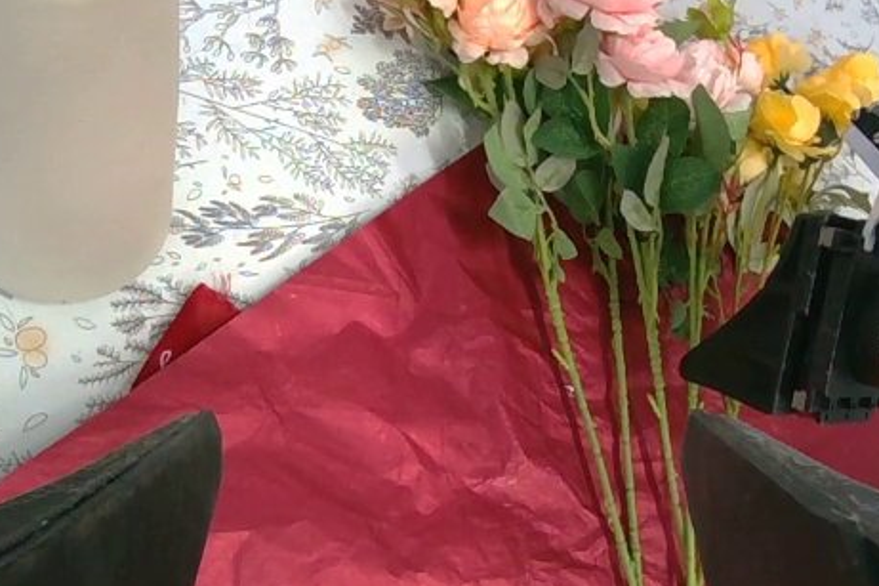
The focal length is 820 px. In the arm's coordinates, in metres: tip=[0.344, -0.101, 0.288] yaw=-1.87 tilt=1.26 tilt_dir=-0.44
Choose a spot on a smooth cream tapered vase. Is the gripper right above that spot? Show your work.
Smooth cream tapered vase: pixel (40, 54)
Going straight down, the gripper lands at: (237, 553)
Error right in the image ≈ -0.092 m
Error up in the image ≈ 0.114 m
Image right, in the arm's axes = (cos(yaw), sin(yaw)) = (cos(-1.87), sin(-1.87)) = (-0.295, -0.956)
Image up, in the arm's axes = (-sin(yaw), cos(yaw)) = (0.956, -0.295)
Move = error right × image right + error up × image up = -0.092 × (-0.295, -0.956) + 0.114 × (0.956, -0.295) = (0.136, 0.054) m
Target = tip + move = (0.344, -0.101) + (0.136, 0.054) = (0.480, -0.047) m
Distance to move = √(0.136² + 0.054²) = 0.146 m
Lined up (within 0.02 m)? 0.146 ≥ 0.02, so no
